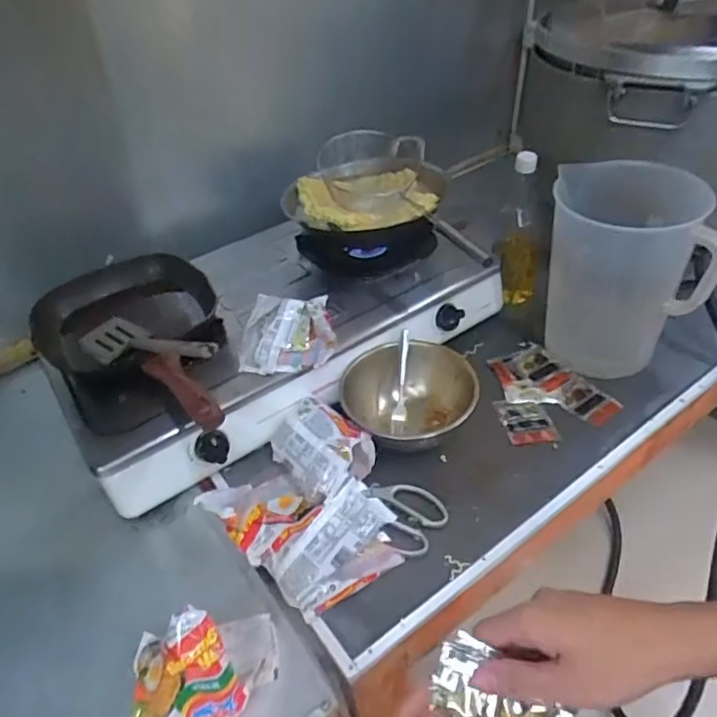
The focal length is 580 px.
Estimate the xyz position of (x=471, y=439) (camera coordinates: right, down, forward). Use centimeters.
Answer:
(16.0, 11.5, 81.7)

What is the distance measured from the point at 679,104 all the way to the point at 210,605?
2.805 ft

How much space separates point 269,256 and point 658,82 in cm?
64.4

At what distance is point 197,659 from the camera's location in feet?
1.795

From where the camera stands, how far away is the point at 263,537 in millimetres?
682

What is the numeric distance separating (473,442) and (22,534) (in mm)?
642

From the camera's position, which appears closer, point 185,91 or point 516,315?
point 516,315

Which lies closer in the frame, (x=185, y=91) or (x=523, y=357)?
(x=523, y=357)

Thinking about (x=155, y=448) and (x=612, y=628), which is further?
(x=155, y=448)

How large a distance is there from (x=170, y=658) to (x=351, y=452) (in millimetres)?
303

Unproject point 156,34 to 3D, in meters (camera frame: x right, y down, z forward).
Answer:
(-0.401, -0.643, 1.142)

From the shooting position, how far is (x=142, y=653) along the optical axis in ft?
1.985

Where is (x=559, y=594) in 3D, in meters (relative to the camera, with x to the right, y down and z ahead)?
(0.143, 0.168, 0.408)

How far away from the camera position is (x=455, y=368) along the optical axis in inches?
33.35

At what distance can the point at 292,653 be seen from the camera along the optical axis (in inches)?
23.78

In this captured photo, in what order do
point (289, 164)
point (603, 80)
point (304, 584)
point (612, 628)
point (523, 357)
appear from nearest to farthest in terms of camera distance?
point (612, 628) < point (304, 584) < point (603, 80) < point (523, 357) < point (289, 164)

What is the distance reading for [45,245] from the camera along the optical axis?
128.3 centimetres

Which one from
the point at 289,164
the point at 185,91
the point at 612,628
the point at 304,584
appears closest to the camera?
the point at 612,628

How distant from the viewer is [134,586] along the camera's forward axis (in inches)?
28.11

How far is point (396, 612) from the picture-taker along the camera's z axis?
0.652m

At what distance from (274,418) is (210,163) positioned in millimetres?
852

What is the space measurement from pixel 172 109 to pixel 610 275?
3.329 ft

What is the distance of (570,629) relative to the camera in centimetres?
37.7
